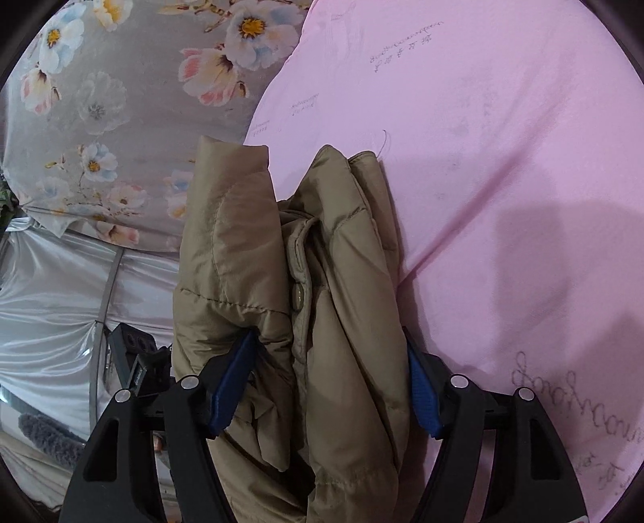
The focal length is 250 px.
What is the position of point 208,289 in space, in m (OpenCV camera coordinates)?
(-0.049, 0.008, 0.099)

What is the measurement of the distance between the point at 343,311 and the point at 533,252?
8.4cm

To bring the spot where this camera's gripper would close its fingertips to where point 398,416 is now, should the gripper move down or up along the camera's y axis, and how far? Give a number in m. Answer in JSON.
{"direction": "down", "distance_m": 0.026}

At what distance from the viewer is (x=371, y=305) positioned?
0.103 metres

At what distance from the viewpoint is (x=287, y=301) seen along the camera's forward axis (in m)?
0.114

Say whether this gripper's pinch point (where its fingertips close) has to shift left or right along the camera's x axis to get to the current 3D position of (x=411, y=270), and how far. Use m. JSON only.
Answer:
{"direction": "right", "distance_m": 0.044}

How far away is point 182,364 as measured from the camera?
107 mm

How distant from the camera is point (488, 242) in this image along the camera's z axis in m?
0.088

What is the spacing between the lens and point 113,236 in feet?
2.436

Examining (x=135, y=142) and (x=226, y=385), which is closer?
(x=226, y=385)

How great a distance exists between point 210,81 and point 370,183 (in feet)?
2.118

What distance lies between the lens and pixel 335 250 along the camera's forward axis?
0.380ft

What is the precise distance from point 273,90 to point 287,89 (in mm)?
119

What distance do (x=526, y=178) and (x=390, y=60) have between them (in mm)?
170

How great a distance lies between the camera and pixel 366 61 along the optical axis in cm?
18.9

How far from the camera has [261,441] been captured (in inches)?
3.88

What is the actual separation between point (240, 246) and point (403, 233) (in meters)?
0.085

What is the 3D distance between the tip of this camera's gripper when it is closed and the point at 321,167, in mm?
98

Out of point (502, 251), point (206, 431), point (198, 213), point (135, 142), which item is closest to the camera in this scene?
point (206, 431)

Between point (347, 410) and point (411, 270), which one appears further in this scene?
point (411, 270)

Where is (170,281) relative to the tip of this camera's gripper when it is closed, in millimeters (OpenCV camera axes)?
(-629, 10, 756)

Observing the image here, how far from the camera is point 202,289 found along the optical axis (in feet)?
0.329

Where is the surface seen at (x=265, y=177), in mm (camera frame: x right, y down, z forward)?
(-30, -48, 120)

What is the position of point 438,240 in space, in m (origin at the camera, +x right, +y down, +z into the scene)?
(0.056, -0.014, 0.111)

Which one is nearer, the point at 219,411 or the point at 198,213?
the point at 219,411

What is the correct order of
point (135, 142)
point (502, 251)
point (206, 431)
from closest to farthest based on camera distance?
point (206, 431) < point (502, 251) < point (135, 142)

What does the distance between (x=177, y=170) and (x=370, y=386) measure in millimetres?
876
